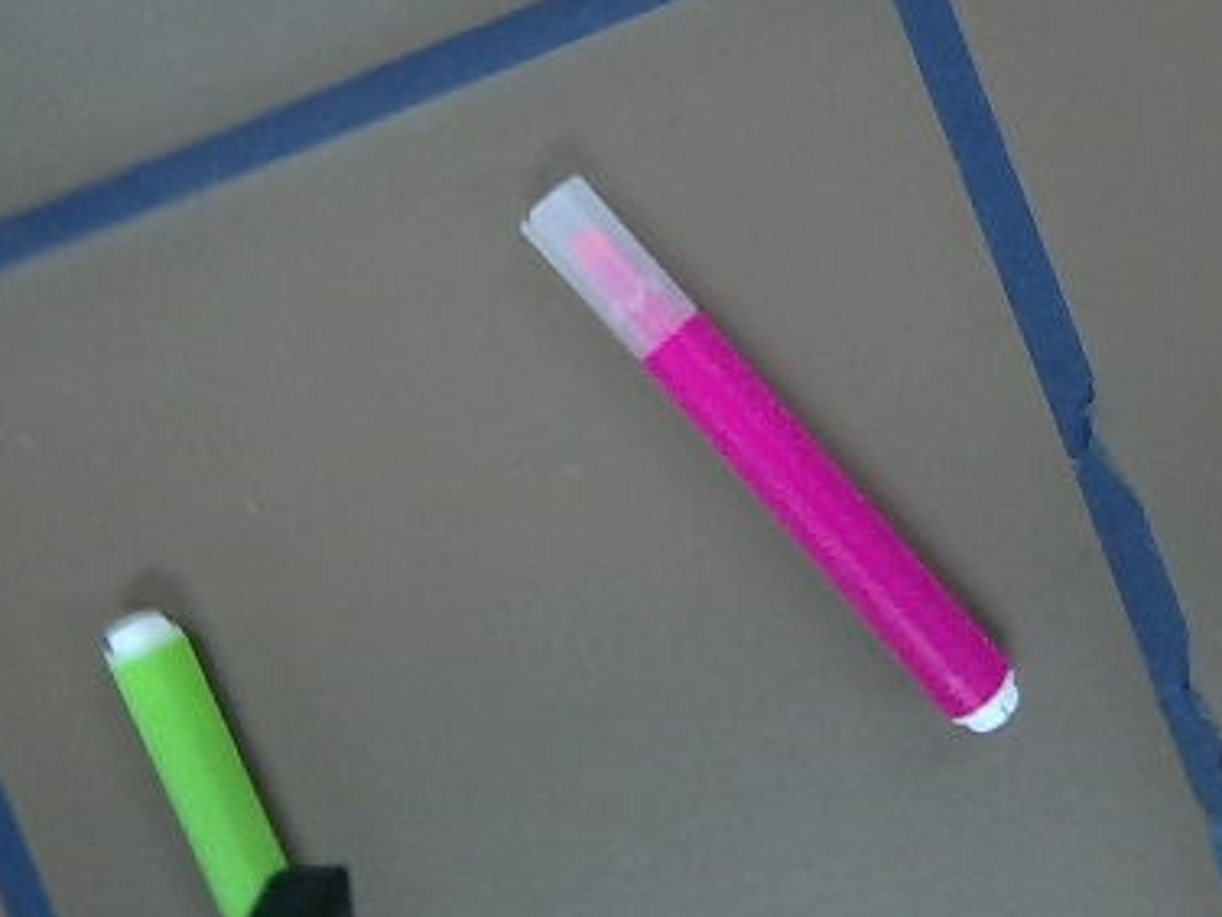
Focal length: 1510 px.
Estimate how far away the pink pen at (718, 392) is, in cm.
28.9
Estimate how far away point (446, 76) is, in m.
0.30
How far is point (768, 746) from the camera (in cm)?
30.2
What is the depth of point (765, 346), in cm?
29.5
